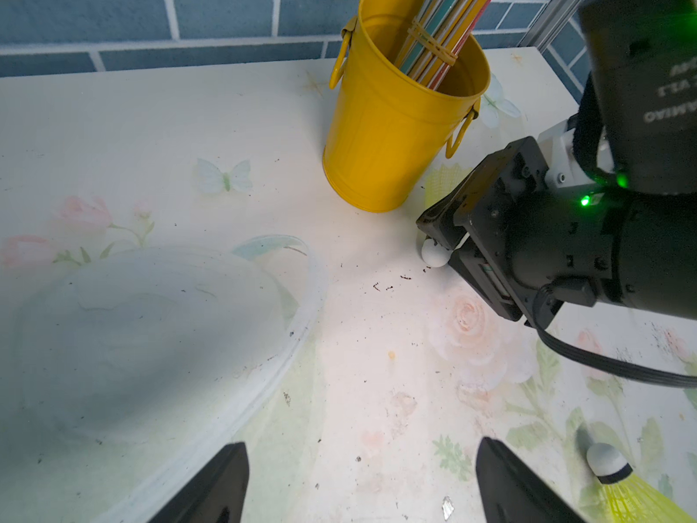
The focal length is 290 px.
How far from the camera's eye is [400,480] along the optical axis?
195 mm

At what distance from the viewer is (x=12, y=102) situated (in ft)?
0.730

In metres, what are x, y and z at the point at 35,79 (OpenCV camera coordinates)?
(-0.229, -0.125, 0.235)

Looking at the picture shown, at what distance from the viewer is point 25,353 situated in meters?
0.167

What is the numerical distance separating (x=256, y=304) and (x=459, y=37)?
219mm

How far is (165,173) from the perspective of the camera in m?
0.232

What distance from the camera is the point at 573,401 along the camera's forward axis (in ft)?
0.859

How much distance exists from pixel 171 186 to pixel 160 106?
0.242ft

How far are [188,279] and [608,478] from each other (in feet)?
1.181

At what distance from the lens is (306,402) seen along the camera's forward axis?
0.197 metres

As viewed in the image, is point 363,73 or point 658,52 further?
point 363,73

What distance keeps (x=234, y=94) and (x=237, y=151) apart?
2.40 inches

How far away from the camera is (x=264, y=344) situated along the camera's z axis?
0.204 metres

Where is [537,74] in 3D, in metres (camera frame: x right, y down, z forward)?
(0.311, -0.286, 0.484)

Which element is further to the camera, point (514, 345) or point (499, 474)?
point (514, 345)

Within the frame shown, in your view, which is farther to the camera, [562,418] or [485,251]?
[562,418]

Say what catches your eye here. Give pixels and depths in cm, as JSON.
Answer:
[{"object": "yellow metal bucket", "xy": [387, 135], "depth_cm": 20.6}]

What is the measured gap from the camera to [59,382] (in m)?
0.167
